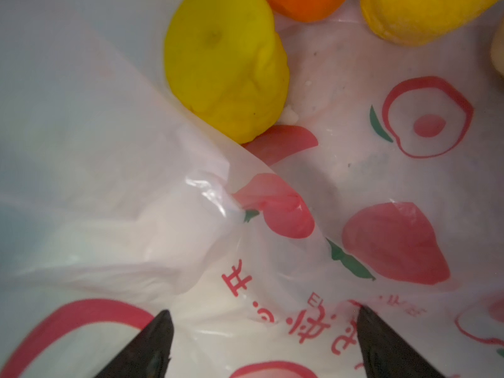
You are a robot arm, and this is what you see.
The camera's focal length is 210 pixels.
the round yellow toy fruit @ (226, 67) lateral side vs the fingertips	left
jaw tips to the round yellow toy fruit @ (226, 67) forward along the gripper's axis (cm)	5.7
